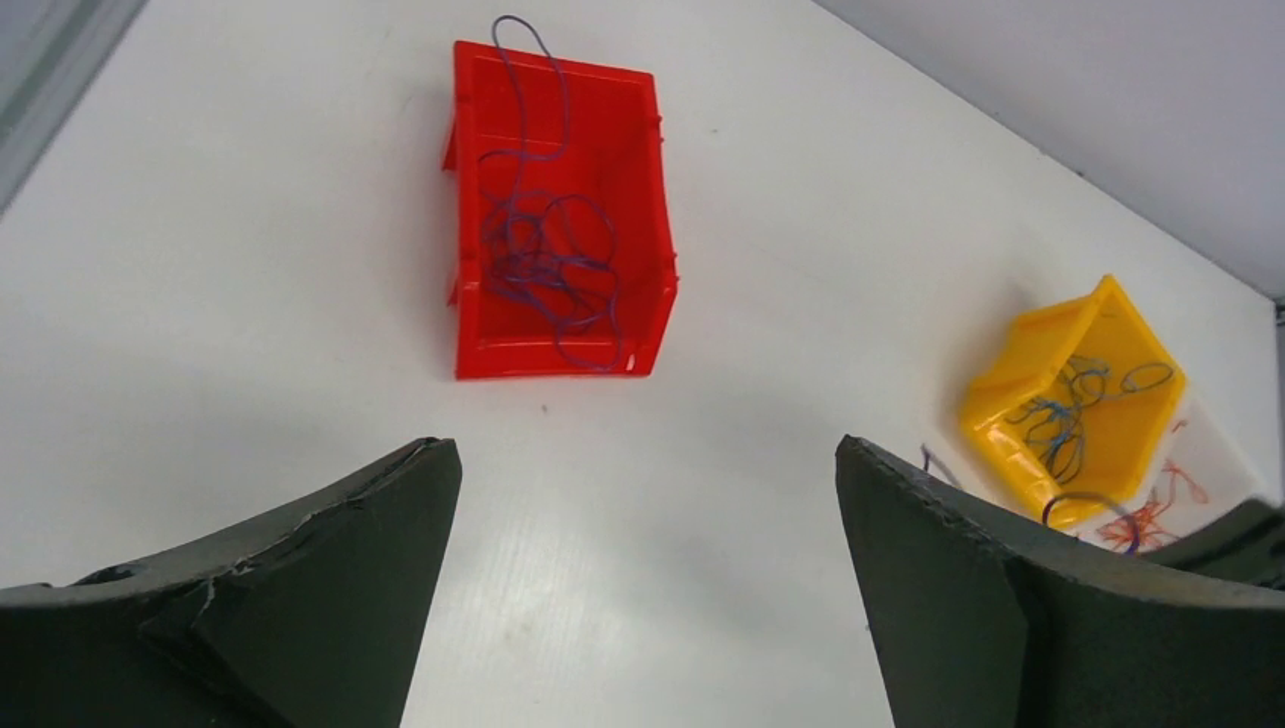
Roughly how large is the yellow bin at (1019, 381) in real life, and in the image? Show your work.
True size ≈ 17.0 cm
Edges: (1011, 322), (1137, 495)
Apparent size = sqrt((1137 - 1011)^2 + (495 - 322)^2) = 214 px
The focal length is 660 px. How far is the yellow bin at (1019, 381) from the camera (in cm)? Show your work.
Distance = focal length * true size / apparent size = 660 * 17.0 / 214 = 52.4 cm
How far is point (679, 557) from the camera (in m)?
0.425
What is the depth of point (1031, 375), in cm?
49.6
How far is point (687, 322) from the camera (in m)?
0.463
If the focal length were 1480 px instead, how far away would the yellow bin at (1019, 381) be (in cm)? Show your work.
Distance = focal length * true size / apparent size = 1480 * 17.0 / 214 = 117.6 cm
